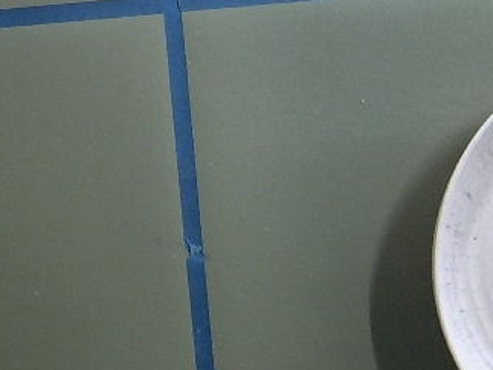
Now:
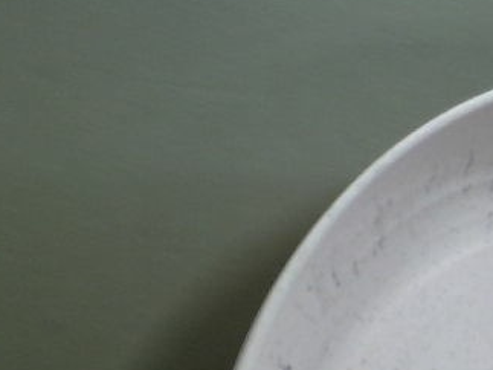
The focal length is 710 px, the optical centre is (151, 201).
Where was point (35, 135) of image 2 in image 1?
[399, 118]
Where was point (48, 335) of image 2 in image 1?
[413, 208]
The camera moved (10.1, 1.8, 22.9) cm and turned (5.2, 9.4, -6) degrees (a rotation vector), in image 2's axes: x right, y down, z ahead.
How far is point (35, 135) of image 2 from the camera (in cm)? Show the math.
In image 1: (399, 118)
Lens distortion: small
With the camera's turn undone = (399, 118) rotated by (-5.2, -9.4, 6) degrees = (277, 204)
Disparity in x = 277 − 35 = 242 px
Pixels from centre = 277 − 151 = 126 px
Depth = (focal length × move right − pixels from centre × move ahead) / disparity = (710 × 10.1 − 126 × 22.9) / 242 = (7171 − 2885.4) / 242 = 4285.6 / 242 = 17.7 cm
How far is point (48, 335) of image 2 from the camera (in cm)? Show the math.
In image 1: (413, 208)
Lens distortion: small
With the camera's turn undone = (413, 208) rotated by (-5.2, -9.4, 6) degrees = (283, 291)
Disparity in x = 283 − 48 = 235 px
Pixels from centre = 283 − 151 = 132 px
Depth = (focal length × move right − pixels from centre × move ahead) / disparity = (710 × 10.1 − 132 × 22.9) / 235 = (7171 − 3022.8) / 235 = 4148.2 / 235 = 17.7 cm
